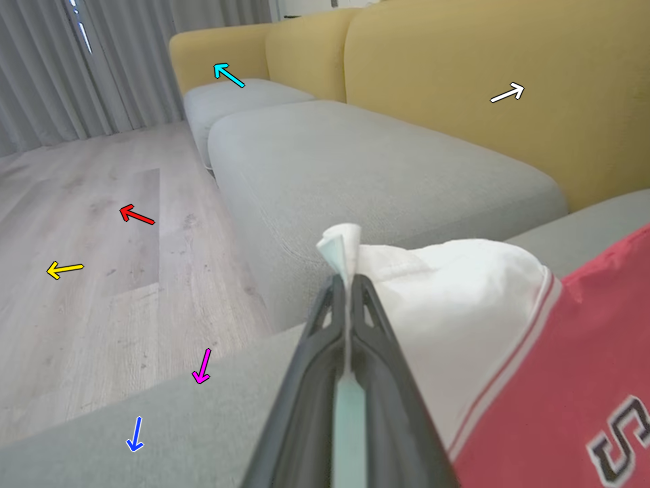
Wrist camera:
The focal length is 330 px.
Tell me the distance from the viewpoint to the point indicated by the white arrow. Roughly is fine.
~67 centimeters
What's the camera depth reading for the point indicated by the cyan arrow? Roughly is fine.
~230 centimeters
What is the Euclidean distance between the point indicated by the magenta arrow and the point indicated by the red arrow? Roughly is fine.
~150 centimeters
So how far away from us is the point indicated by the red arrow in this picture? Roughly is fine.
~153 centimeters
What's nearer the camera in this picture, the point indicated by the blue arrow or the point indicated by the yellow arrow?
The point indicated by the blue arrow
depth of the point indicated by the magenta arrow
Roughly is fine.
~28 centimeters
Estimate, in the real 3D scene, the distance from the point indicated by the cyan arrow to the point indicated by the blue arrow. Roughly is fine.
~254 centimeters
